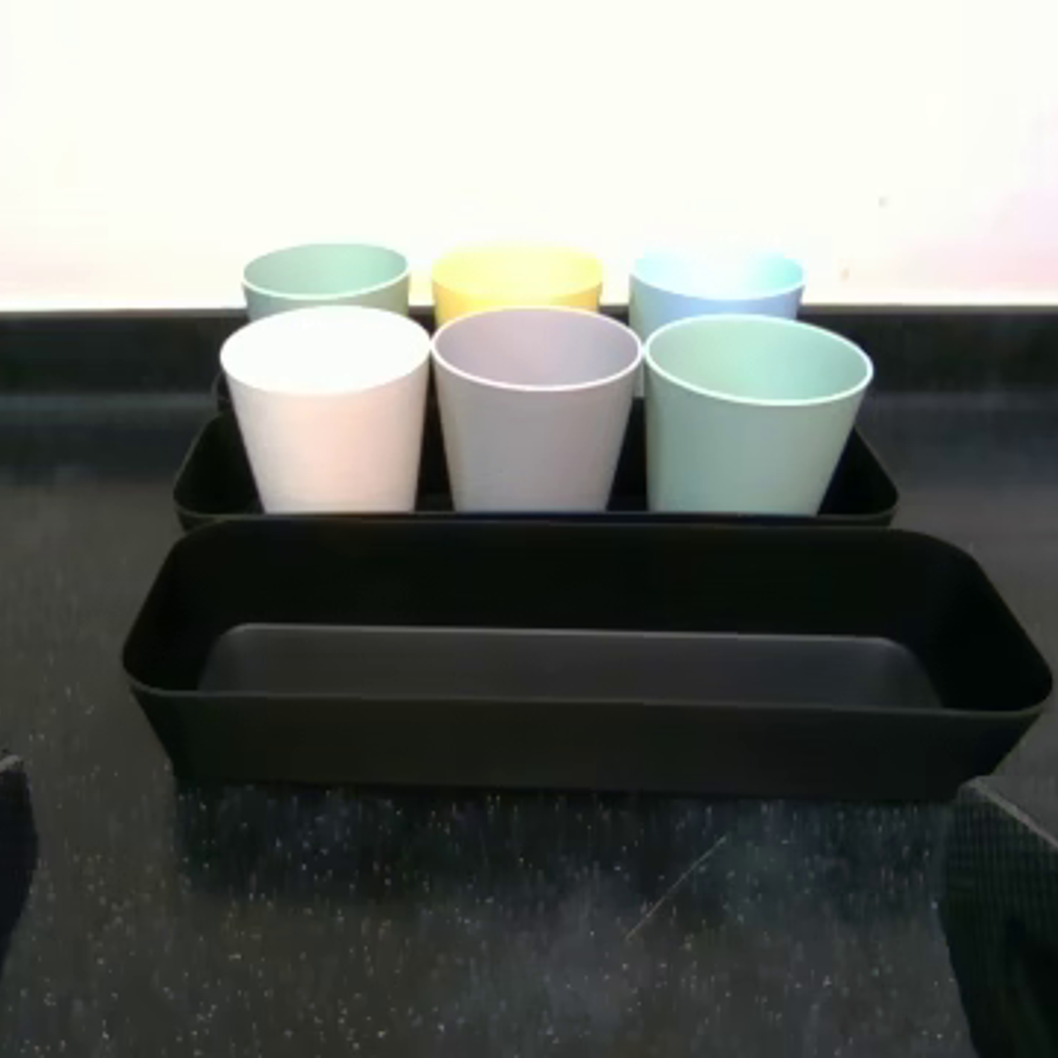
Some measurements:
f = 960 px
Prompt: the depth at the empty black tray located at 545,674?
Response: 33.1 centimeters

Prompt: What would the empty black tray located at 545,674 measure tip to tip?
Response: 27.1 centimeters

